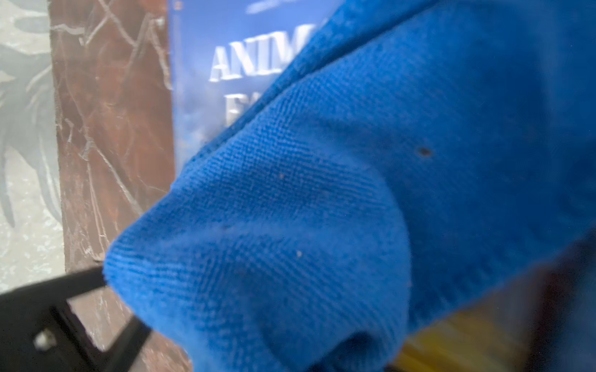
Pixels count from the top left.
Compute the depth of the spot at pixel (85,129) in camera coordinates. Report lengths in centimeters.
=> About 23.3 cm
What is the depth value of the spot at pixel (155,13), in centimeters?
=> About 14.2 cm
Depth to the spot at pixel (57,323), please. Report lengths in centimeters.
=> About 9.6 cm
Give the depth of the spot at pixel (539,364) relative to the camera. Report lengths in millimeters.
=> About 69 mm
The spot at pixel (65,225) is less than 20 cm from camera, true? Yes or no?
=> No
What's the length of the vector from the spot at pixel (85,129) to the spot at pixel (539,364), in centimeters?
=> About 34.1 cm
